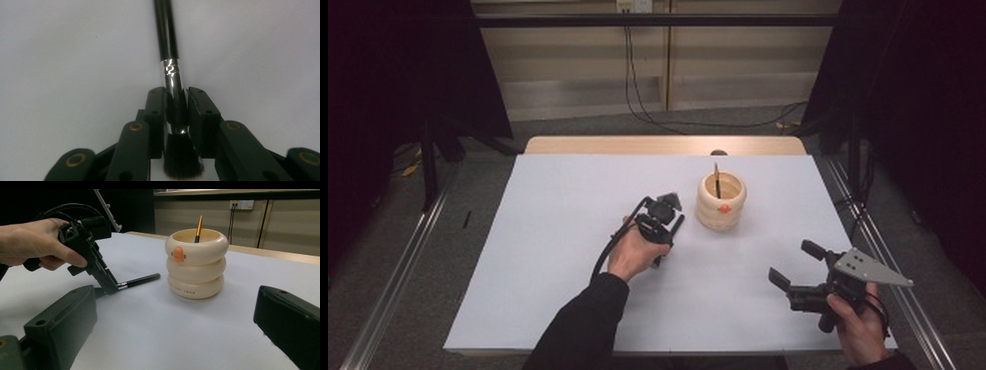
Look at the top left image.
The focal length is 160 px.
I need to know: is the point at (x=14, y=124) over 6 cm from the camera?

yes

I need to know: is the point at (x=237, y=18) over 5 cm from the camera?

yes

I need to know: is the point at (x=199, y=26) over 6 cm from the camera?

yes

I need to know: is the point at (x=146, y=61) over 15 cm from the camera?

no

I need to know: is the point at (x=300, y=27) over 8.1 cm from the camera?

yes

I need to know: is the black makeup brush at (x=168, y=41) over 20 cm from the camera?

no

